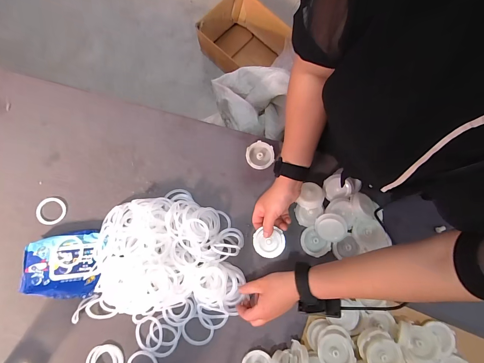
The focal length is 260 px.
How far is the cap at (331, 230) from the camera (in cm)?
49.8
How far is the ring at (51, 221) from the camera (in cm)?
54.7
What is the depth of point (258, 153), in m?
0.55
